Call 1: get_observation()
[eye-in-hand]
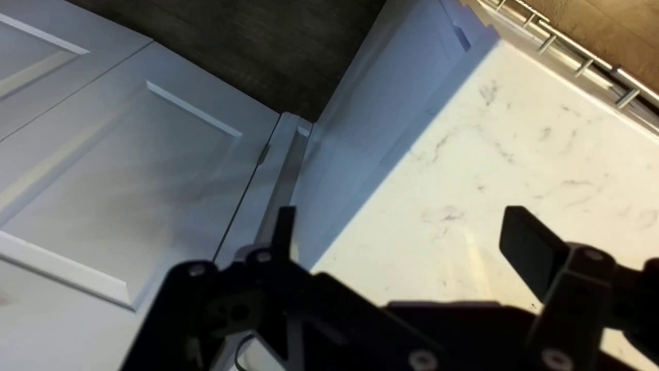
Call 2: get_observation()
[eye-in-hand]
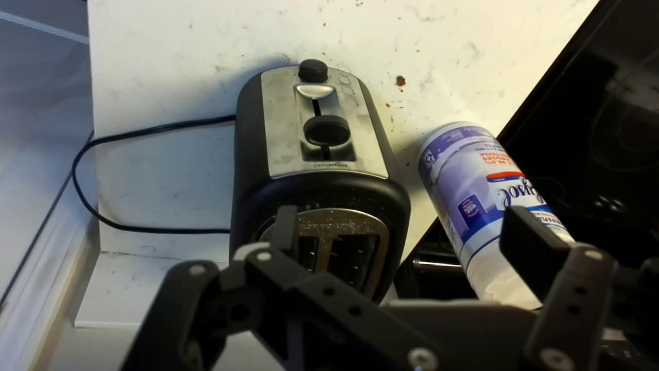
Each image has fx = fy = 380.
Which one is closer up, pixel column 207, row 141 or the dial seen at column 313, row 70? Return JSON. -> {"result": "dial seen at column 313, row 70"}
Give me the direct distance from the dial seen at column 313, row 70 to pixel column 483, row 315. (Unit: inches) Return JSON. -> {"result_in": 11.9}
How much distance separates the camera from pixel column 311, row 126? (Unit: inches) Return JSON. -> {"result_in": 11.4}
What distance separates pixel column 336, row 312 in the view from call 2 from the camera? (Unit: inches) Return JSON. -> {"result_in": 3.3}
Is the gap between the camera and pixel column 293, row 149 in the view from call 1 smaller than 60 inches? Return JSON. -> {"result": true}
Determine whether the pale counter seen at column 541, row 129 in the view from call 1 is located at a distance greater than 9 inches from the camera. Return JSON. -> {"result": true}
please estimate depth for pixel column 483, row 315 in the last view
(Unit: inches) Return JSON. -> {"result_in": 3.6}
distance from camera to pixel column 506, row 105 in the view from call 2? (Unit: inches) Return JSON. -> {"result_in": 18.7}
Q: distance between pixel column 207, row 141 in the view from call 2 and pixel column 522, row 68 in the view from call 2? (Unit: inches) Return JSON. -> {"result_in": 15.0}
